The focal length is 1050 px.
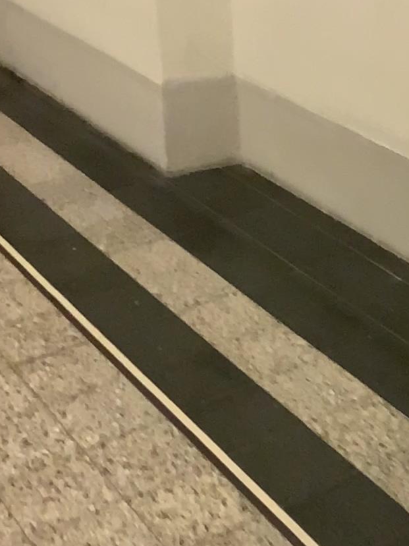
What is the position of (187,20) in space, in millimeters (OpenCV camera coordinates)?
(-48, -786, 3361)

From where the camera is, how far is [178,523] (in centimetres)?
205

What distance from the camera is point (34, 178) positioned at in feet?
11.9

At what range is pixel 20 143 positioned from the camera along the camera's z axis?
155 inches

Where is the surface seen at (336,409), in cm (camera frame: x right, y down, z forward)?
(29, 31, 234)

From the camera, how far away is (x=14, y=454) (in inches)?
89.7

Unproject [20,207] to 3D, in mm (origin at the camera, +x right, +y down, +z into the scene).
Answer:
(-580, -203, 3427)

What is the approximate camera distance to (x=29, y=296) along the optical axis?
2.91 m

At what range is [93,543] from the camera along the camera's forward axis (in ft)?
6.61

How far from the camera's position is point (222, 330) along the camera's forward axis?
2.68 m

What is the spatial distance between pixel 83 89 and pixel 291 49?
1124mm

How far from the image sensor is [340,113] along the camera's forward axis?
10.2 ft

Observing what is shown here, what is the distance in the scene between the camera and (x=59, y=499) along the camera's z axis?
2.14m
